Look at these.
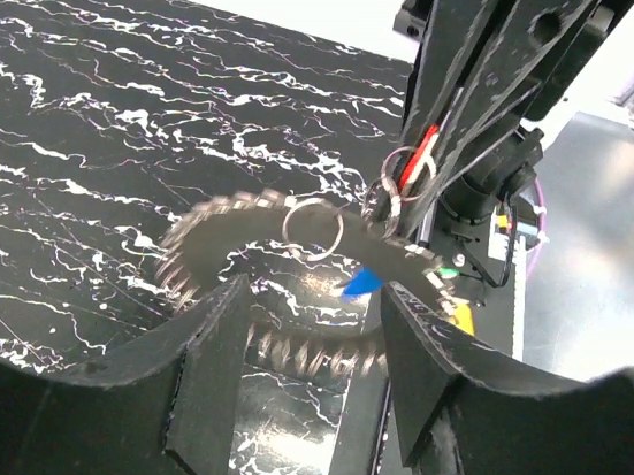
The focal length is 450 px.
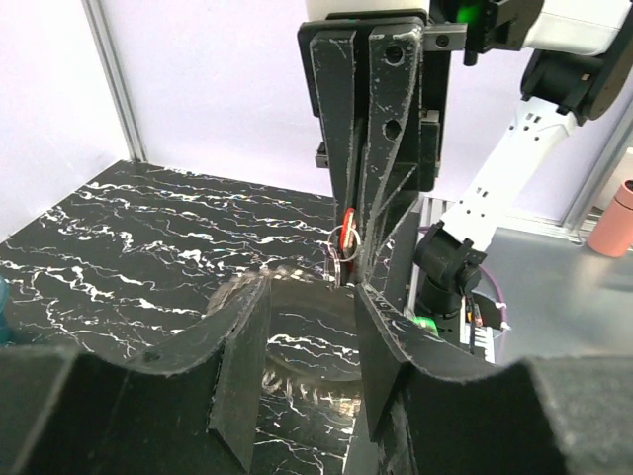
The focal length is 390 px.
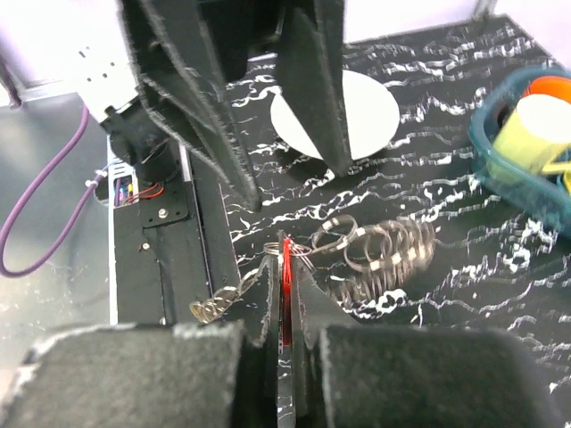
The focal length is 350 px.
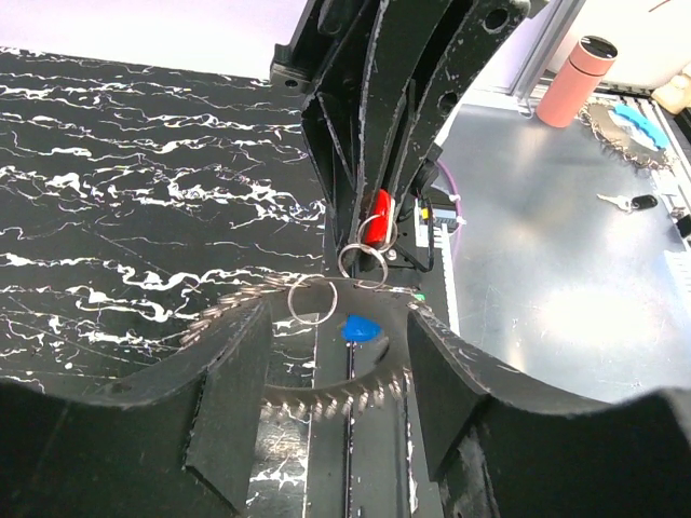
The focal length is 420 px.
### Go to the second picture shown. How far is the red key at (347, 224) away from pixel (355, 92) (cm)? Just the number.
6.3

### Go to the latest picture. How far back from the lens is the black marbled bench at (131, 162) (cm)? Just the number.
58.1

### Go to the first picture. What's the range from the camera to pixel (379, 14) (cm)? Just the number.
70.0

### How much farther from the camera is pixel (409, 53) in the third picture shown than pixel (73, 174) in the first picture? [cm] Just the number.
18.7

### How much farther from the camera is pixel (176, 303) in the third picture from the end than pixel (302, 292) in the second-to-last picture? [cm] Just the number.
50.8

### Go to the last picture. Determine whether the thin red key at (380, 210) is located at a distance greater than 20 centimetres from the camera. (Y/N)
N.

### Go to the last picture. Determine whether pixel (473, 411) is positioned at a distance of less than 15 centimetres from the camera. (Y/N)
Y.

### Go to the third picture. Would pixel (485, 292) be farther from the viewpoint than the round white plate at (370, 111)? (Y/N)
N.

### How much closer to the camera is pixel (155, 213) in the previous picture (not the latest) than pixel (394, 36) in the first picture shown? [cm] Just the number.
20.6

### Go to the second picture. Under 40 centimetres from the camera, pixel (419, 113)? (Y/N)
Y.

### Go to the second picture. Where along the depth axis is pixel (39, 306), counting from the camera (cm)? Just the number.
59.8

